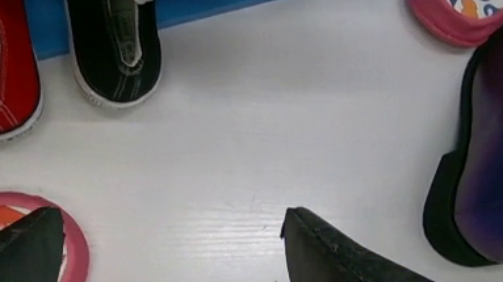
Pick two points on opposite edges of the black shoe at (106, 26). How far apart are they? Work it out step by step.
Real size ≈ 6.1 cm
Endpoints: (70, 32), (157, 19)
Size in pixels = sqrt((157 - 70)^2 + (32 - 19)^2) = 88 px
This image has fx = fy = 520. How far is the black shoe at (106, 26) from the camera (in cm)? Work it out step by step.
Depth = focal length * real size / size in pixels = 520 * 6.1 / 88 = 36.0 cm
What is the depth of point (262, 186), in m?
0.404
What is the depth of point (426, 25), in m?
0.453
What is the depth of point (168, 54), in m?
0.416
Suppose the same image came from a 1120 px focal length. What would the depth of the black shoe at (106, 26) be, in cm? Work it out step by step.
Depth = focal length * real size / size in pixels = 1120 * 6.1 / 88 = 77.6 cm
